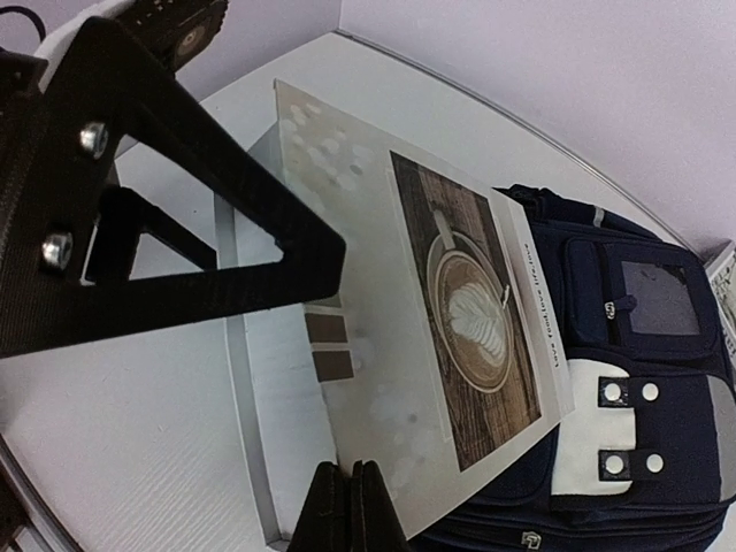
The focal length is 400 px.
> I want to know how far point (457, 285) is from the camera. Answer in a sentence.
It's 16.7 centimeters away.
> How far from the camera would you say point (659, 319) is? Tell me briefly.
28.8 centimeters.
> what depth is point (323, 489) at
Tell me briefly.
7.7 centimeters or so.
> Give an estimate of the distance between point (457, 285) and point (230, 392). Tell me briefly.
About 21.6 centimeters, straight-line.
> What's the distance from my viewpoint to point (230, 392)? Answer in a sentence.
I'd say 29.9 centimeters.
> Report the point-to-point distance between point (436, 411) and point (476, 235). Answer in a sentence.
It's about 10.0 centimeters.
> Point (476, 235) and point (75, 395): which is further from the camera? Answer in a sentence.
I think point (75, 395).
> Q: distance between point (659, 319) and point (75, 395)? Answer in a sentence.
It comes to 52.5 centimeters.
